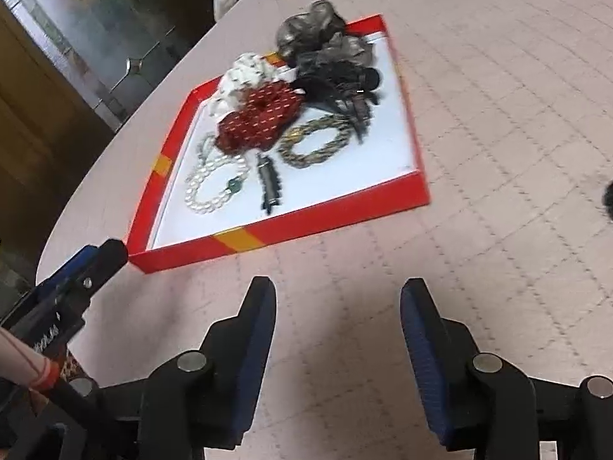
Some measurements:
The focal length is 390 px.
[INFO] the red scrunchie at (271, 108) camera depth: 34.5 cm
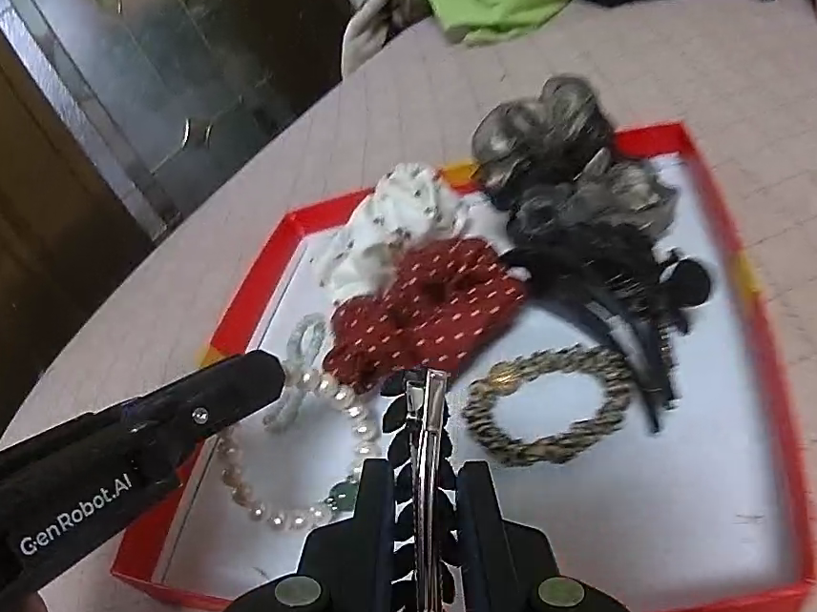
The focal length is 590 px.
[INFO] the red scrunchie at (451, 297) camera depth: 24.7 cm
